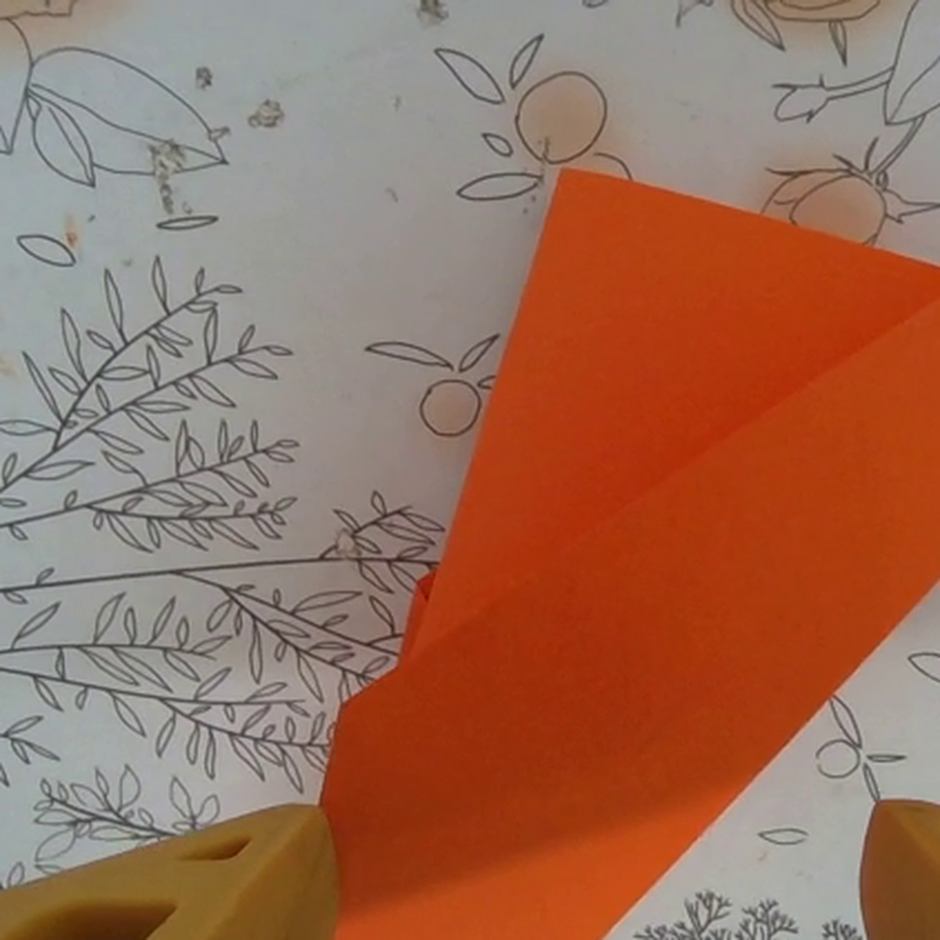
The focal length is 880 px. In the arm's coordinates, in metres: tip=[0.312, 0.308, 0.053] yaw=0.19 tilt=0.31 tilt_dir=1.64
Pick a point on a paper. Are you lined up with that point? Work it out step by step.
Paper: pixel (521, 778)
Going straight down, the gripper lands at: (597, 805)
Offset right in the picture ≈ -0.008 m
Offset up in the picture ≈ 0.004 m
Picture right, in the arm's axes = (cos(yaw), sin(yaw)) = (cos(0.19), sin(0.19)) = (0.982, 0.189)
Picture up, in the arm's axes = (-sin(yaw), cos(yaw)) = (-0.189, 0.982)
Move = offset right × picture right + offset up × picture up = -0.008 × (0.982, 0.189) + 0.004 × (-0.189, 0.982) = (-0.009, 0.002) m
Goal = tip + move = (0.312, 0.308) + (-0.009, 0.002) = (0.303, 0.310) m
Length of the move = √((-0.009)² + 0.002²) = 0.009 m
Lined up (within 0.02 m)? 0.009 < 0.02, so yes
